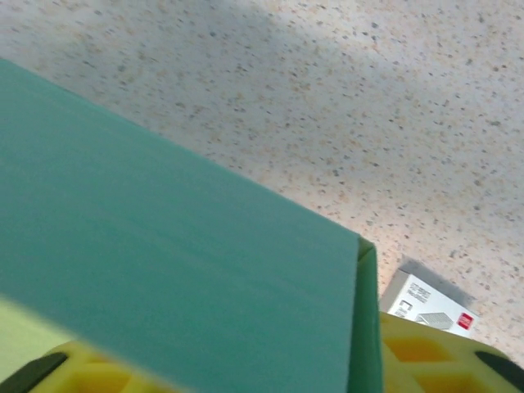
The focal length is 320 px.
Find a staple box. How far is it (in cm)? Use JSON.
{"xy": [430, 303], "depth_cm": 19.9}
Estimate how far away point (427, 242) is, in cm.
21.6
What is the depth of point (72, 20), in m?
0.20
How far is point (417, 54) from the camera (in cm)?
22.0
